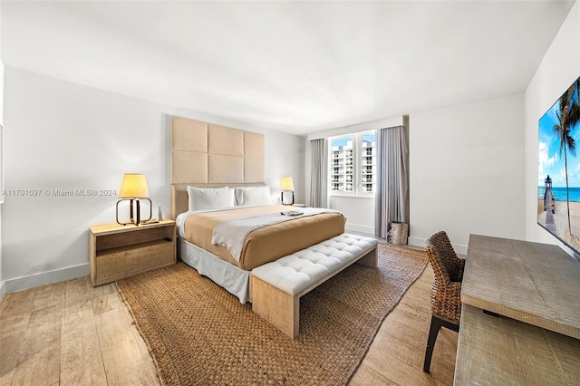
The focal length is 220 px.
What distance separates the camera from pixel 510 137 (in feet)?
10.1

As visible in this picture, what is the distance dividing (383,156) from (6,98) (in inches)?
209

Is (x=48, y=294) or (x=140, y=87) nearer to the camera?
(x=48, y=294)

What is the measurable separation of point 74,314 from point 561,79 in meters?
4.57

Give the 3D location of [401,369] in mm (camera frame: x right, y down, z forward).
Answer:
(721, 1136, 1387)

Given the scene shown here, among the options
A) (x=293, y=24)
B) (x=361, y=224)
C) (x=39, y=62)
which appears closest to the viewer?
(x=293, y=24)

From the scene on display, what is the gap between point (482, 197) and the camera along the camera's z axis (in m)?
3.29

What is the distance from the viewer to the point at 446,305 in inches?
52.9

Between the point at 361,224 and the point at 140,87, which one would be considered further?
the point at 361,224

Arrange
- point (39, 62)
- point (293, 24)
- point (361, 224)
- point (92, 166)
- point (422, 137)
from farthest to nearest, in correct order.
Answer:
point (361, 224), point (422, 137), point (92, 166), point (39, 62), point (293, 24)

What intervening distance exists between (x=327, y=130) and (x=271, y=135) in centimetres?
138

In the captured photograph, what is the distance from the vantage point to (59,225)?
2.60 metres

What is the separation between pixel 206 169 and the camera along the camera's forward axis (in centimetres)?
387

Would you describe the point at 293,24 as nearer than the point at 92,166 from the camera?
Yes

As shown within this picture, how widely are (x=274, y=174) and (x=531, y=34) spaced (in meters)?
4.28

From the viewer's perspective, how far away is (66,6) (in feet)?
5.08

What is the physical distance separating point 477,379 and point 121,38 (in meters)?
3.03

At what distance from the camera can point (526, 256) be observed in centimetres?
142

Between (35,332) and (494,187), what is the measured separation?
540 cm

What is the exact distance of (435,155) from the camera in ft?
12.1

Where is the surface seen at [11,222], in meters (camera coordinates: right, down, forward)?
(-3.02, 0.32, 2.33)

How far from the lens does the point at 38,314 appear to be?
1922 mm

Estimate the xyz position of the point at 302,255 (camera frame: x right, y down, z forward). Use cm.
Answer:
(13, 66, 228)
